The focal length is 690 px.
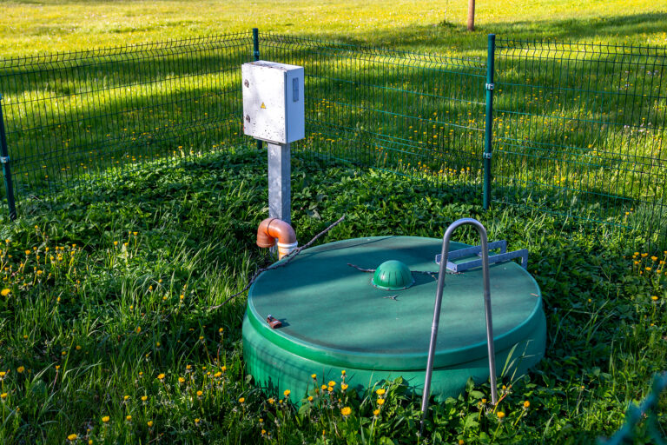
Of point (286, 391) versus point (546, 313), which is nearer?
point (286, 391)

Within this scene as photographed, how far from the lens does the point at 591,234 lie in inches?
224

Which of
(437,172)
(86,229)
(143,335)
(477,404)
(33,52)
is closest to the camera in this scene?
(477,404)

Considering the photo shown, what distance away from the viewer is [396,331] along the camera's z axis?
3746mm

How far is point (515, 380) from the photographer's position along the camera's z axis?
3650 mm

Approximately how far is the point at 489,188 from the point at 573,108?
3194mm

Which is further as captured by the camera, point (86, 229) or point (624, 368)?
point (86, 229)

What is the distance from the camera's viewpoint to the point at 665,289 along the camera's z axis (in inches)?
186

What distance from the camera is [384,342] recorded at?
3639 mm

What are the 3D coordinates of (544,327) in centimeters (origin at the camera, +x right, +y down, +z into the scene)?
(122, 60, 397)

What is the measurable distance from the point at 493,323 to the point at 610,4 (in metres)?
19.3

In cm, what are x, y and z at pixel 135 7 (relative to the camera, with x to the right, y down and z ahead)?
(-730, -790, 2527)

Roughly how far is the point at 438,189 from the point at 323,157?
5.27 ft

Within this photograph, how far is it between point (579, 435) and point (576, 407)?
23cm

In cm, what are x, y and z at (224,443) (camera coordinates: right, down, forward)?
(-54, 109, 340)

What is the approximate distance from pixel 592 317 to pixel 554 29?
1299cm

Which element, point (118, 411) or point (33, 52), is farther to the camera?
point (33, 52)

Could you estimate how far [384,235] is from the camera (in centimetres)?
544

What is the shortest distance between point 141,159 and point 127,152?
1.33 feet

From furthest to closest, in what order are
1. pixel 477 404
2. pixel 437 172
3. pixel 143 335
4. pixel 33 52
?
pixel 33 52 > pixel 437 172 > pixel 143 335 > pixel 477 404

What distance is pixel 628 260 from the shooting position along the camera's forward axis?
5.25 metres

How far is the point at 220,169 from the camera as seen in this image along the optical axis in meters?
7.03

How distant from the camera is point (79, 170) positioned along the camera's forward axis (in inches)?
297
